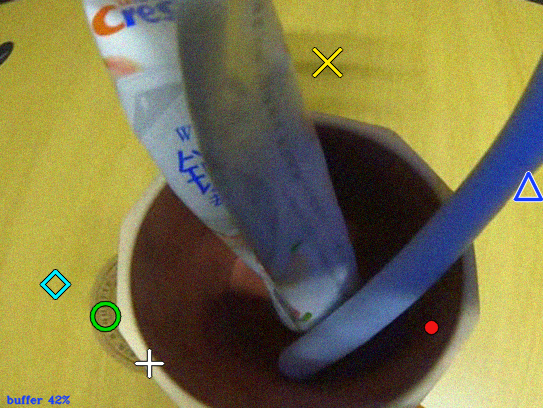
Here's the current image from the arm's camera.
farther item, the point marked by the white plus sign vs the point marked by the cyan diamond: the point marked by the cyan diamond
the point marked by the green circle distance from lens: 0.22 m
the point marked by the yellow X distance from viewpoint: 0.26 m
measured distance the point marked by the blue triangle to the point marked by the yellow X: 0.17 m
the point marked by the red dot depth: 0.07 m
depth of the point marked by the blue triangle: 0.21 m
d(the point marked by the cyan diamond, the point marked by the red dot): 0.25 m
